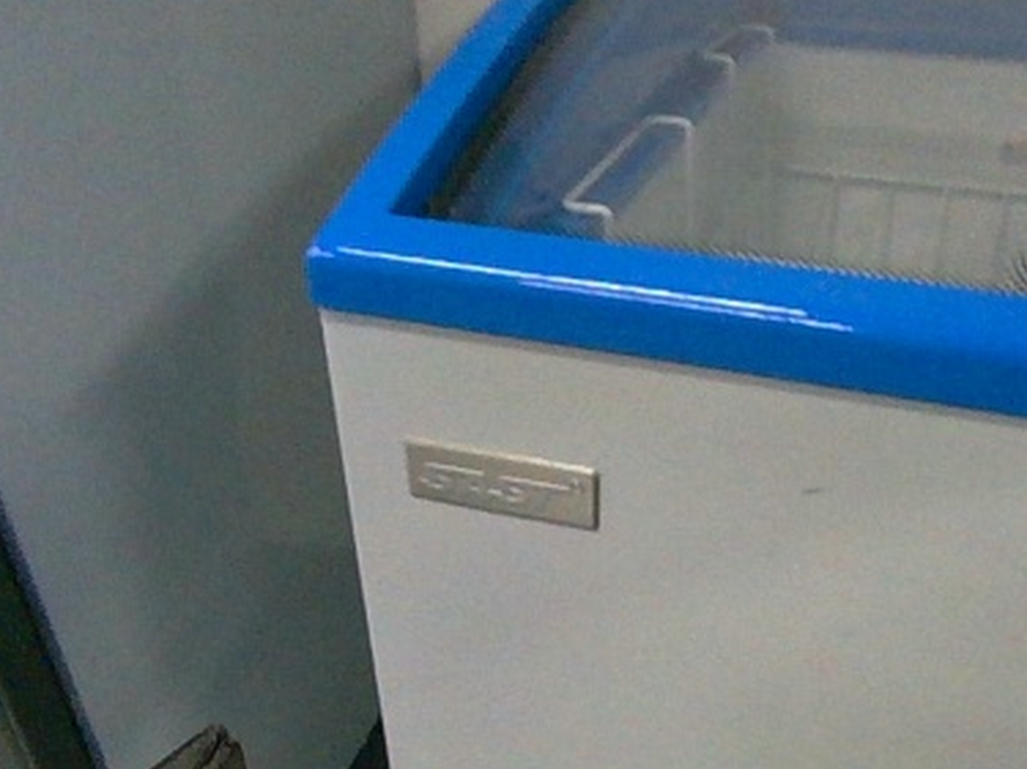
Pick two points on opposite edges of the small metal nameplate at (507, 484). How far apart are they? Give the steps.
Actual size ~ 7.1 cm
Edges: (406, 467), (597, 500)
Size in the image = sqrt((597 - 406)**2 + (500 - 467)**2) = 194 px
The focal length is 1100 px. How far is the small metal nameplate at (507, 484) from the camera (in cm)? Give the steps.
Depth = focal length * actual size / size in the image = 1100 * 7.1 / 194 = 40.3 cm
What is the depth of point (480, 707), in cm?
44.8
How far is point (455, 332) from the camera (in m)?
0.353
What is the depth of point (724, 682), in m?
0.397
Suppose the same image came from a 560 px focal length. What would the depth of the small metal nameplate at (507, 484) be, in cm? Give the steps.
Depth = focal length * actual size / size in the image = 560 * 7.1 / 194 = 20.5 cm
